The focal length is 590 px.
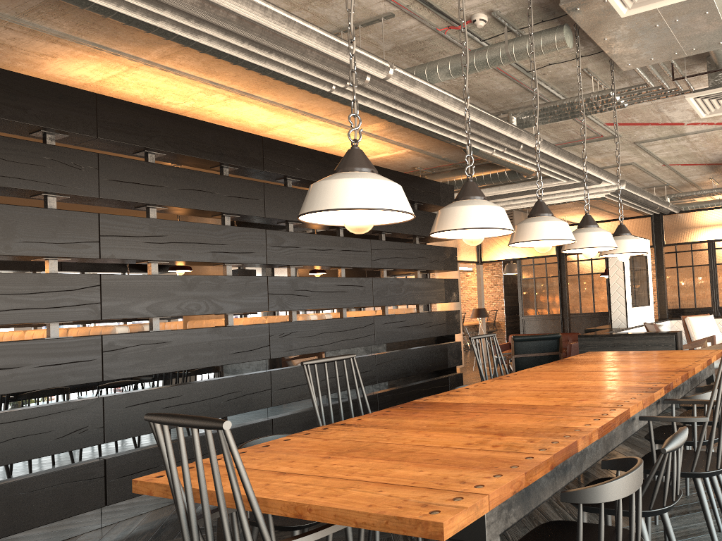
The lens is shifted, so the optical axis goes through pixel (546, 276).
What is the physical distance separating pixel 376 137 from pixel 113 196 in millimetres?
2780

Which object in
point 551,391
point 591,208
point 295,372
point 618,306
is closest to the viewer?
point 551,391

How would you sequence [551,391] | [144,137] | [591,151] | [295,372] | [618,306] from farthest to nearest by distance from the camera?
[618,306], [591,151], [295,372], [144,137], [551,391]

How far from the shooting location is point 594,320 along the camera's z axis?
40.9ft

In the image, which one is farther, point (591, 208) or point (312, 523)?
point (591, 208)

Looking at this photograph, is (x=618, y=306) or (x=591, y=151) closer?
(x=591, y=151)

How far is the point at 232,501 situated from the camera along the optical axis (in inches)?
62.0

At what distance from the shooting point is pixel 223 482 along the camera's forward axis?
1682mm

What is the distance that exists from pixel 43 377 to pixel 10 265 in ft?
20.6

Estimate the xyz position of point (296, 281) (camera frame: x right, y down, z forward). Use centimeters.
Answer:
(-216, 4, 505)

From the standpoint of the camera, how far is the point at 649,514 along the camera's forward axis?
7.07ft

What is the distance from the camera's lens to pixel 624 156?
7.77 metres

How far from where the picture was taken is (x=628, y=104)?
5.04 metres

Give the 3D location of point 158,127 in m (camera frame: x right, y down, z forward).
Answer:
(-2.71, -1.03, 4.08)

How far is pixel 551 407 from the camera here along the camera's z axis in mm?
2567

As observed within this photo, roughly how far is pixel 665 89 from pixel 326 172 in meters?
3.12

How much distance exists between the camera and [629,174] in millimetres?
8927

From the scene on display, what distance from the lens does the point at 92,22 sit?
11.7 feet

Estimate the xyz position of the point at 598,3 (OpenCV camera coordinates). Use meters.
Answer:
(0.28, -1.49, 3.20)

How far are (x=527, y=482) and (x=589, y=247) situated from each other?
2.04m

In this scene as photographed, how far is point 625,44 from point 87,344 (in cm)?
383

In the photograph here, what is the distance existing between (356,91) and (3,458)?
9.48ft

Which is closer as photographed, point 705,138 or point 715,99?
point 715,99
